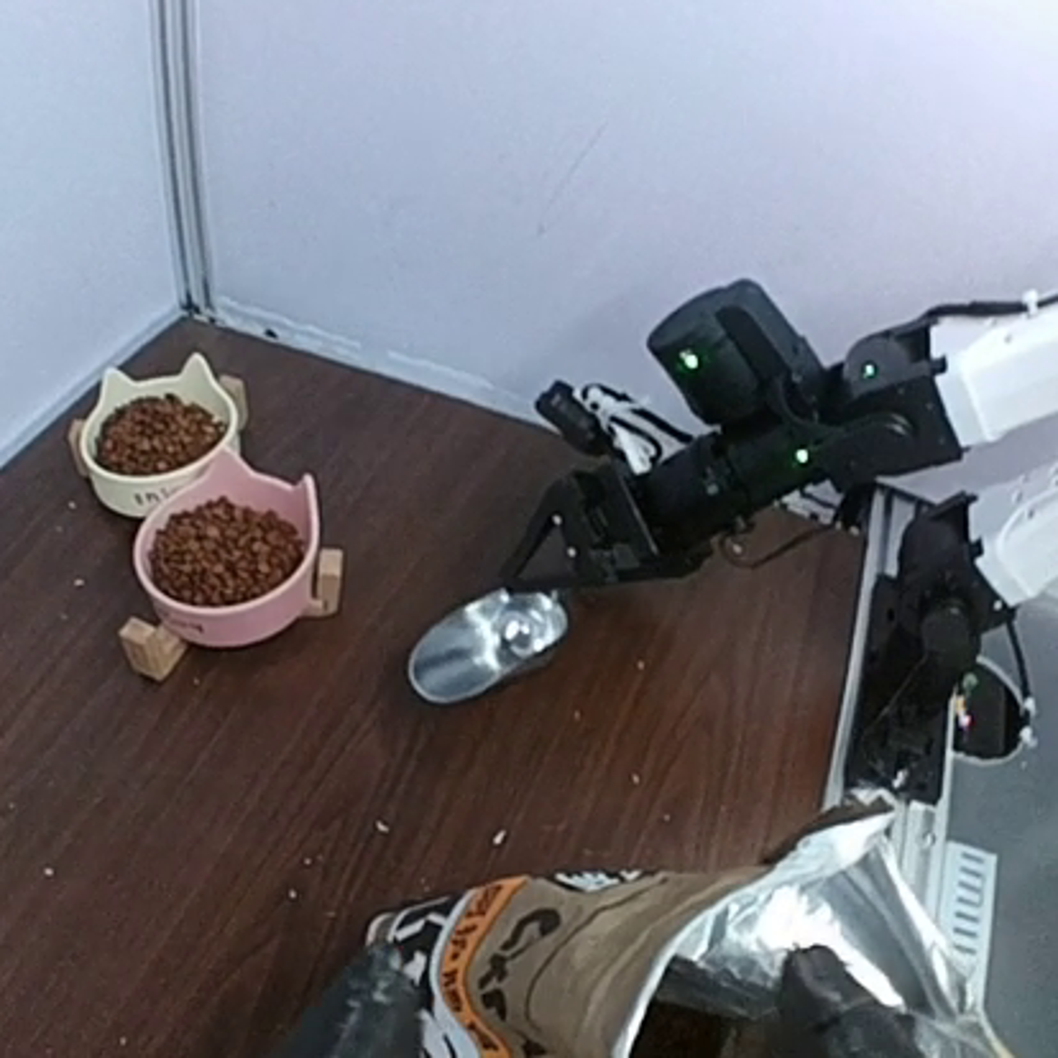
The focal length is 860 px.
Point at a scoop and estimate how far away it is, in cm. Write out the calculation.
Position in the image: (507, 632)
Edge pixels: (411, 681), (562, 606)
Apparent span = √((562 - 411)² + (681 - 606)²) = 169 px
True span ≈ 10.5 cm
Distance from the camera = focal length · true span / apparent span = 860 · 10.5 / 169 = 53.4 cm
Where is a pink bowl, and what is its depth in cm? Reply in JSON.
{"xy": [241, 624], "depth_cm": 51.0}
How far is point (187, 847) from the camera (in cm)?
44.0
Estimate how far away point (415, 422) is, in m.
0.727
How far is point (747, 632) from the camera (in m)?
0.617
